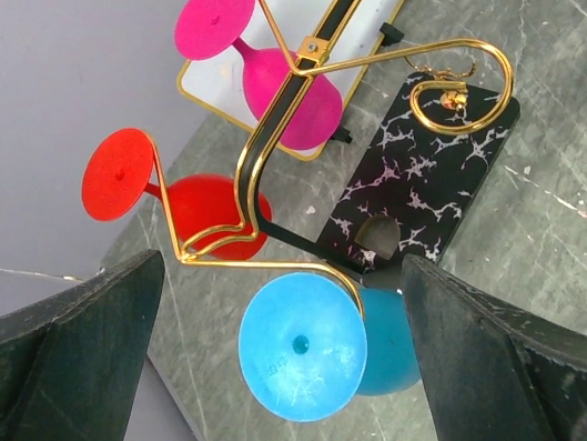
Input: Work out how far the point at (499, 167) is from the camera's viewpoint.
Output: 0.480 m.
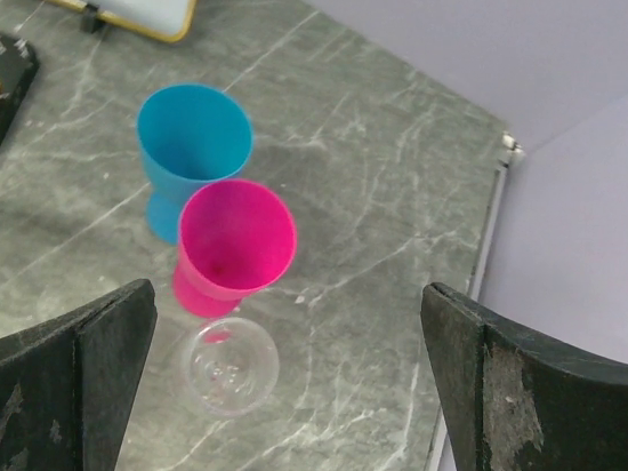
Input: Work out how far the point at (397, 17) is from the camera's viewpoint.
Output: 0.590 m.
